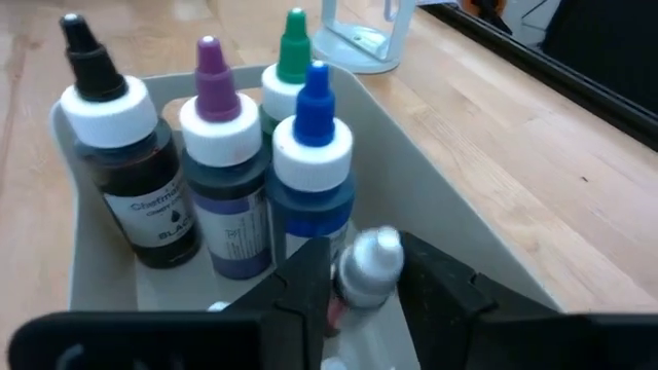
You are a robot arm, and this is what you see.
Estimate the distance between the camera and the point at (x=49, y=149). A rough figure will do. Around 232mm.
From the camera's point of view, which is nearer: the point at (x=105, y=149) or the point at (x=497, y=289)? The point at (x=497, y=289).
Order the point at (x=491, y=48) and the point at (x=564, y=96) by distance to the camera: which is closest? The point at (x=564, y=96).
